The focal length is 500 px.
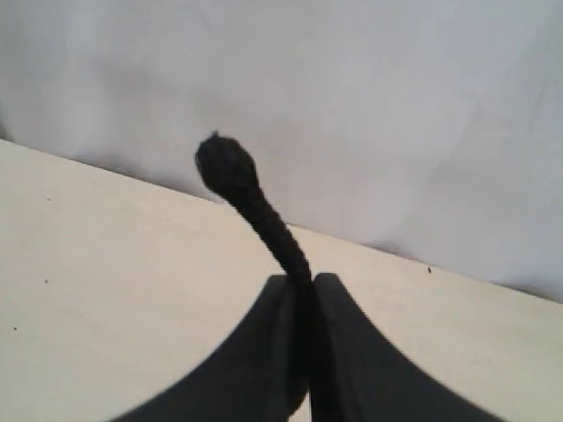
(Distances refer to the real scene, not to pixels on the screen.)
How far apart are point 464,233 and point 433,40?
20.2 cm

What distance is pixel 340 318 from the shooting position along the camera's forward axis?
93 mm

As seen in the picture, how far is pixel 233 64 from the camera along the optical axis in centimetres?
41.0

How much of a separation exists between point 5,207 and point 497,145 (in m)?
0.42

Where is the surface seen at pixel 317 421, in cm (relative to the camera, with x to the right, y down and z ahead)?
(0.7, 4.2, 10.3)

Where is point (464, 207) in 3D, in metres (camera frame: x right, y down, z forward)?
(0.170, -0.003, 0.466)

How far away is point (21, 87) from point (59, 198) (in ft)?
0.35

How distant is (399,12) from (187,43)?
168mm

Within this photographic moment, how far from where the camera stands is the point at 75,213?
1.509 feet

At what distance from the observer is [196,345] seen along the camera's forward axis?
1.277 ft

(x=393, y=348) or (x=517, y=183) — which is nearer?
(x=393, y=348)

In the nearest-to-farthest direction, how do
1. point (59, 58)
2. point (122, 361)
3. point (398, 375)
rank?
point (398, 375), point (122, 361), point (59, 58)

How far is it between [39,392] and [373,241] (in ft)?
1.05

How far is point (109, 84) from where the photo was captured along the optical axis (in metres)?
0.44

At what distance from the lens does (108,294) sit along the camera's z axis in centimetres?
40.5

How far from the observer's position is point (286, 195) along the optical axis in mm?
493

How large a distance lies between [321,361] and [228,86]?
360 mm

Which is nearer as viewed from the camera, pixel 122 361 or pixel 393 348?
pixel 393 348

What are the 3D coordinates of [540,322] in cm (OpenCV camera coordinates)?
(25.3, 10.9, 49.7)

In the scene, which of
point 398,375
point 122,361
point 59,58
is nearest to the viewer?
point 398,375

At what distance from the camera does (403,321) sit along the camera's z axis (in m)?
0.46

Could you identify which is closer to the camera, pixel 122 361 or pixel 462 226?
pixel 122 361

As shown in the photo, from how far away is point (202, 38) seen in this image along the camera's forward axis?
0.40 metres
